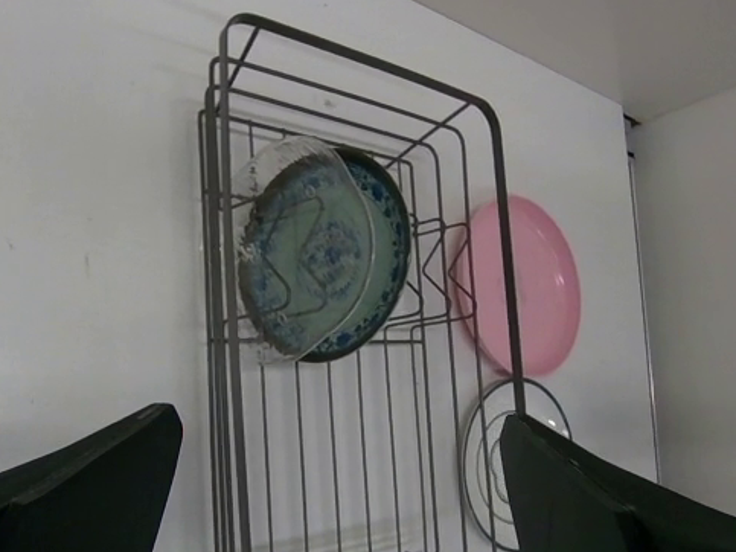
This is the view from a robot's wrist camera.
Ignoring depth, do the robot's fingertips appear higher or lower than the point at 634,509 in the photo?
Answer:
In the photo, the robot's fingertips appear higher than the point at 634,509.
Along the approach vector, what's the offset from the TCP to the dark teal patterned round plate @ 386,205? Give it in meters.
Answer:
0.244 meters in the pointing direction.
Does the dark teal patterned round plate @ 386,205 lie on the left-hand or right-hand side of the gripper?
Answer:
Right, no doubt.
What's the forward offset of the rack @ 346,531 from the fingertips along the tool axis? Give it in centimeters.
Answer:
Approximately 12.2 centimeters.
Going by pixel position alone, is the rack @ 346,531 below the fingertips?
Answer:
Yes.
